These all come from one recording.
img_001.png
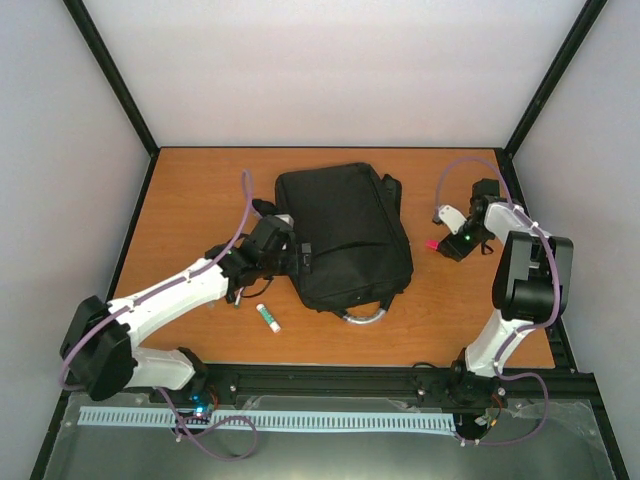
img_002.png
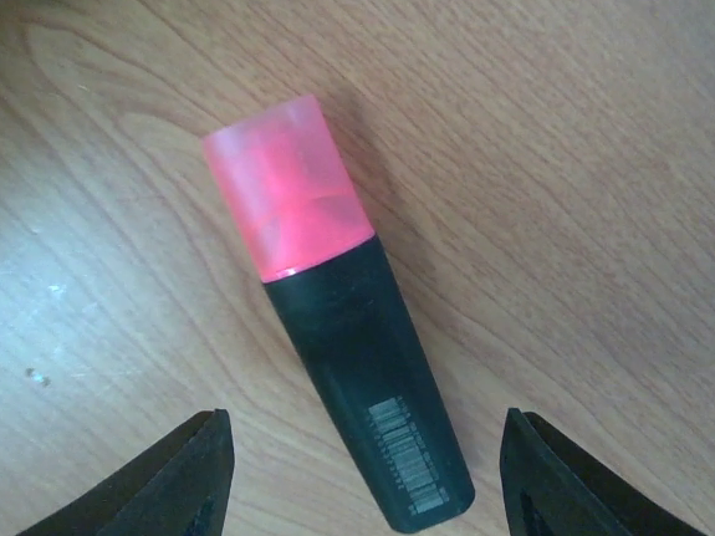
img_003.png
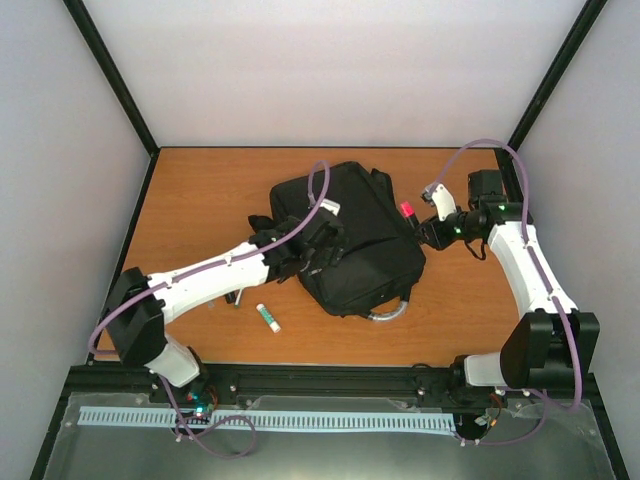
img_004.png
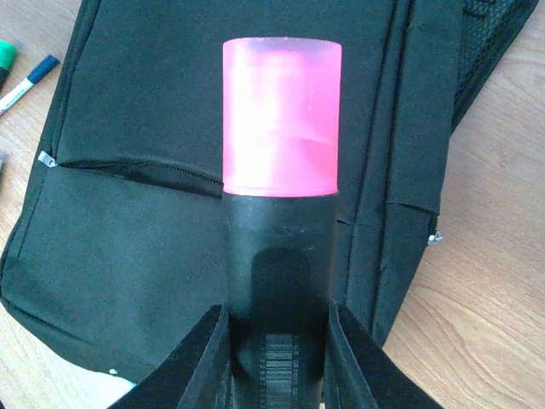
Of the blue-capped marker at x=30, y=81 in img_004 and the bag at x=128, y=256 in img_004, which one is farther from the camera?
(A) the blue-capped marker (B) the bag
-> A
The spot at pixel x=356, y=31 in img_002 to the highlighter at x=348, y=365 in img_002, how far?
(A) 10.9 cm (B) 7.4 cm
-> B
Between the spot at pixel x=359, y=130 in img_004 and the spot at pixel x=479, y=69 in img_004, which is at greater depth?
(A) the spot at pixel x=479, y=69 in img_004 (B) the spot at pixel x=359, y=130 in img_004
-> A
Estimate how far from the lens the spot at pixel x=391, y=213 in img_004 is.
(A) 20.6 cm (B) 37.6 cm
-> A
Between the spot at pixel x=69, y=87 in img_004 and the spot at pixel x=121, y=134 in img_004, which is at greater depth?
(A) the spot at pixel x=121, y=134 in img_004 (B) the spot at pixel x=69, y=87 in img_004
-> B
